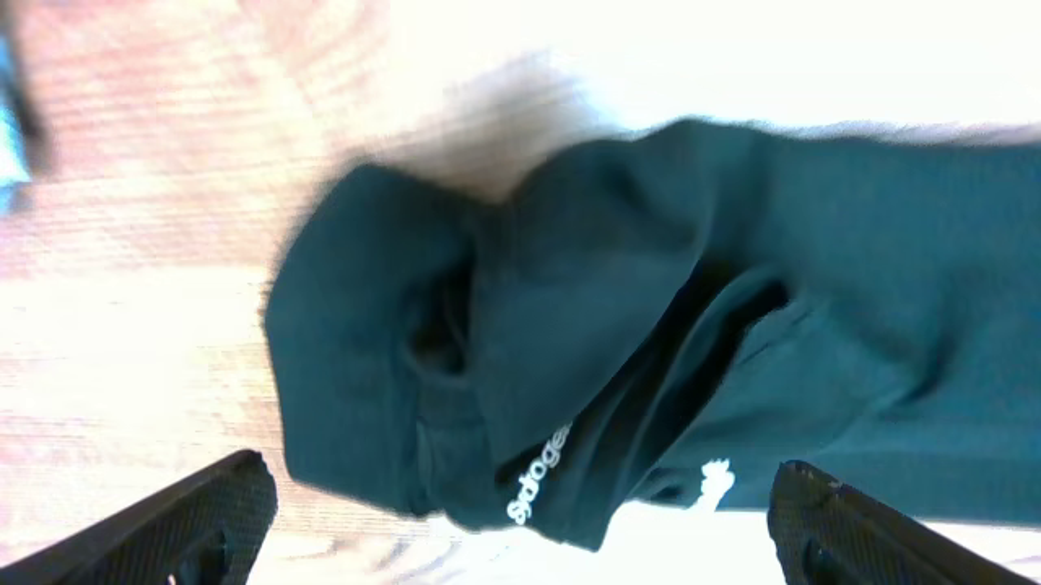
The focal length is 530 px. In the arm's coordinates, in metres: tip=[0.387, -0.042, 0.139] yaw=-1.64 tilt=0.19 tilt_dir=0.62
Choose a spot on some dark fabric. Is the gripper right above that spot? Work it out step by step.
Dark fabric: pixel (742, 294)
Where the gripper would land: (556, 289)
Gap right in the picture: about 0.079 m
Gap up in the picture: about -0.008 m
Picture right, in the arm's axes = (cos(yaw), sin(yaw)) = (cos(-1.64), sin(-1.64)) = (-0.069, -0.998)
Picture up, in the arm's axes = (-sin(yaw), cos(yaw)) = (0.998, -0.069)
Move = gap right * picture right + gap up * picture up = 0.079 * (-0.069, -0.998) + (-0.008) * (0.998, -0.069) = (-0.013, -0.078) m
New position = tip + move = (0.387, -0.042) + (-0.013, -0.078) = (0.374, -0.120) m
Distance to move = sqrt((-0.013)^2 + (-0.078)^2) = 0.079 m
Lined up (within 0.02 m)? 0.079 >= 0.02, so no
